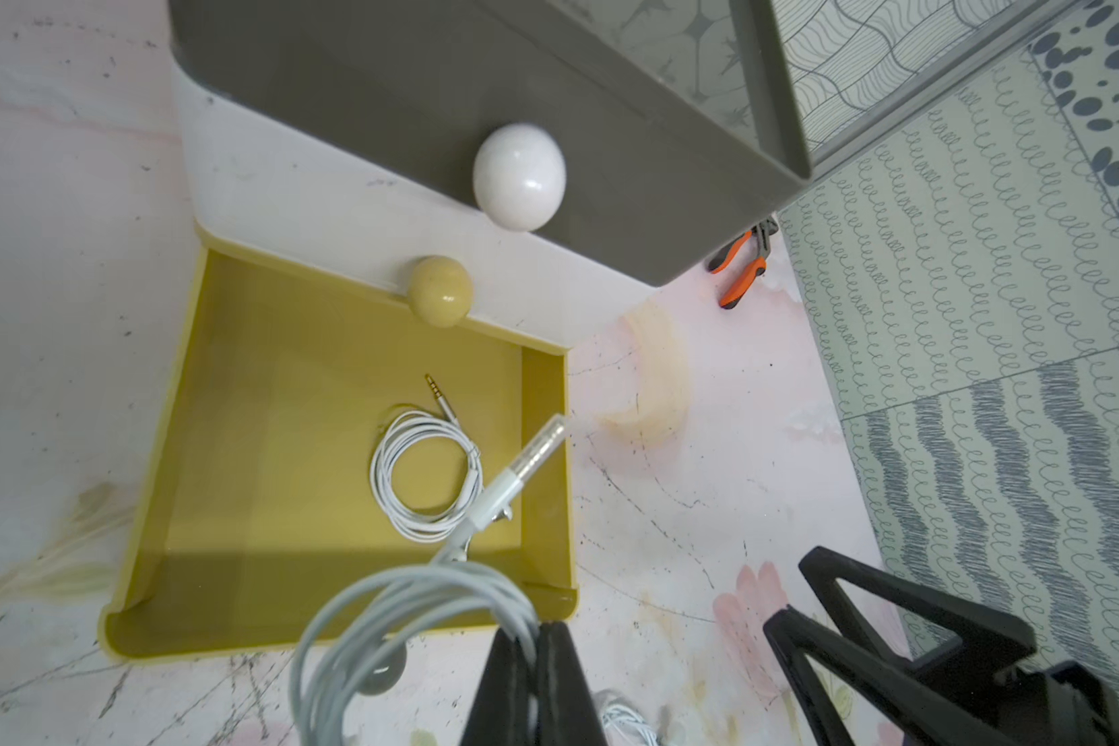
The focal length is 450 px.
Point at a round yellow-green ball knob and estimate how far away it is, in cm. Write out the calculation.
Position in the image: (440, 293)
Endpoints: (409, 291), (472, 291)
Apparent size = 472 - 409 = 63 px
Actual size ≈ 2.6 cm
Distance = focal length × actual size / apparent size = 450 × 2.6 / 63 = 18.6 cm
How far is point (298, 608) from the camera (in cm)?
23.1
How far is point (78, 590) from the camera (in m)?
0.193
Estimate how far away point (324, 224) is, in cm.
17.8
